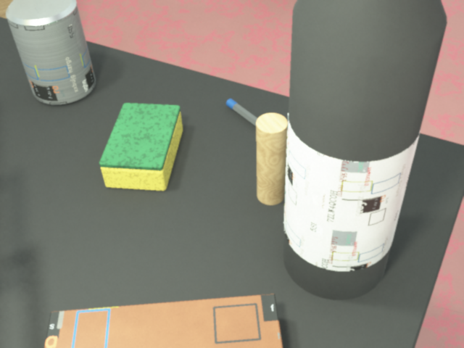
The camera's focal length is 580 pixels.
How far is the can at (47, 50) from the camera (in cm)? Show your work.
Physical span ≈ 7.2 cm
Edges: (20, 57), (85, 41)
Apparent span = √((85 − 20)² + (57 − 41)²) = 67 px
Distance = focal length × physical span ÷ apparent span = 580 × 7.2 ÷ 67 = 62.3 cm
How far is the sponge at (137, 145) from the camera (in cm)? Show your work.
Physical span ≈ 7.0 cm
Edges: (107, 143), (177, 148)
Apparent span = √((177 − 107)² + (148 − 143)²) = 70 px
Distance = focal length × physical span ÷ apparent span = 580 × 7.0 ÷ 70 = 58.0 cm
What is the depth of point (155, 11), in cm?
222.4
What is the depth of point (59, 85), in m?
0.64
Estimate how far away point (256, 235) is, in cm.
52.0
